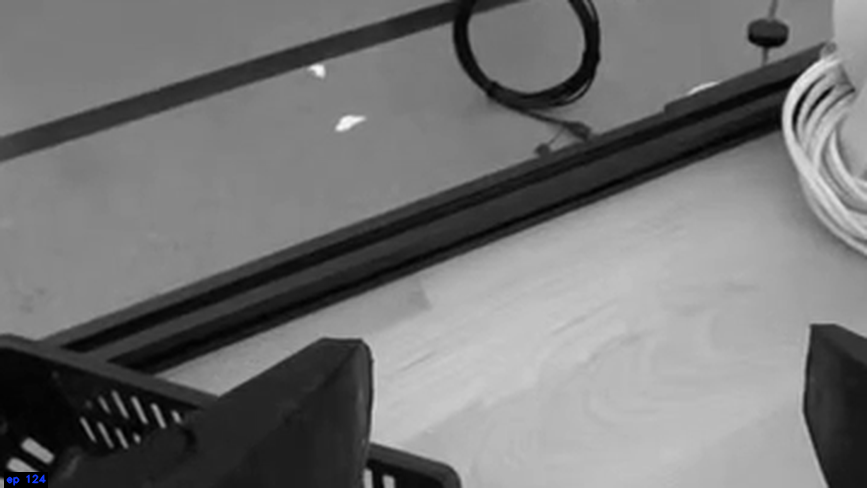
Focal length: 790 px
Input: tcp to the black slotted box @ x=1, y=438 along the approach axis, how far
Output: approx. 0.113 meters
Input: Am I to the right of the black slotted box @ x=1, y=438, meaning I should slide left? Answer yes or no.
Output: yes
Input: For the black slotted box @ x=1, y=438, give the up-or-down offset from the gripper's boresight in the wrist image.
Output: down by 0.097 meters
